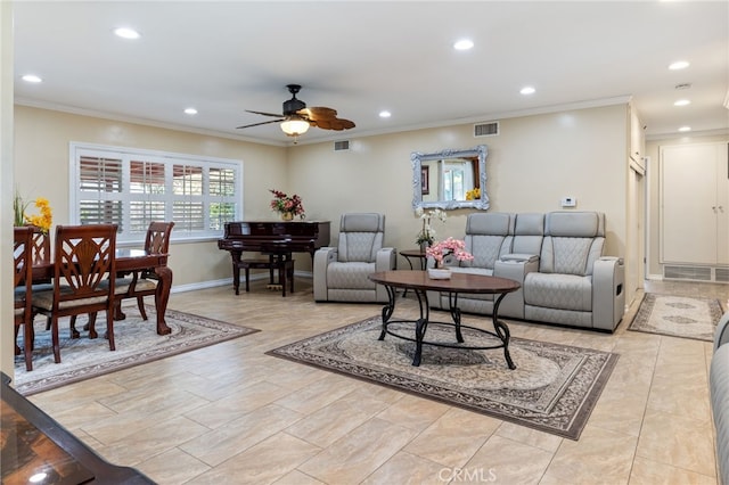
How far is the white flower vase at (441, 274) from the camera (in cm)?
357.0
